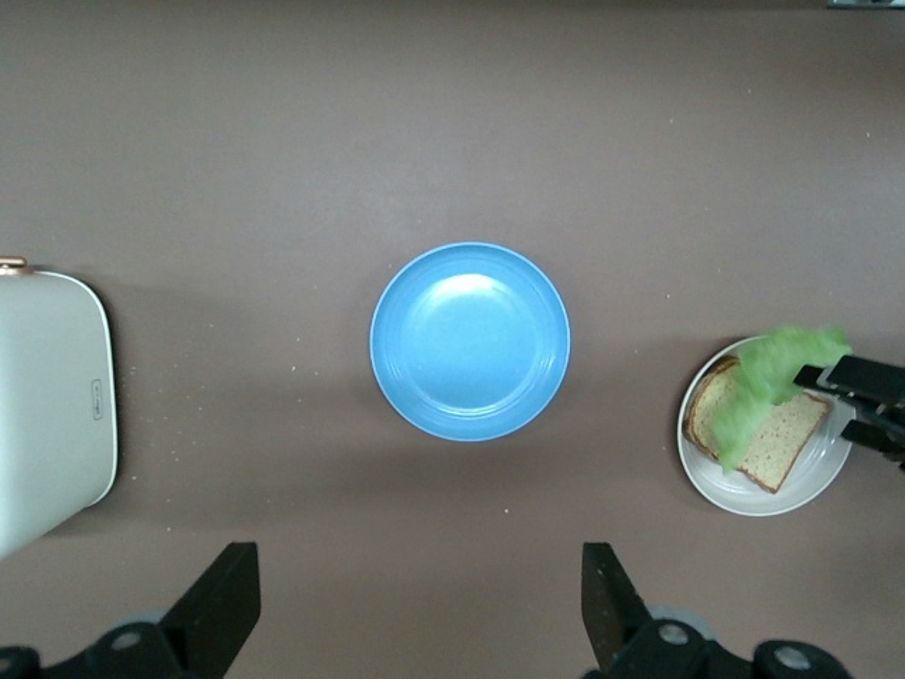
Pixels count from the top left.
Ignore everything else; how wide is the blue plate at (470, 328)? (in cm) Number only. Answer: 19.9
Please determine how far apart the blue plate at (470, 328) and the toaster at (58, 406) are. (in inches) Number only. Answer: 14.4
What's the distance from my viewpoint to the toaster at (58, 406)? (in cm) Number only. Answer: 45.0
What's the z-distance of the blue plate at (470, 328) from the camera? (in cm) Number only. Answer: 55.8
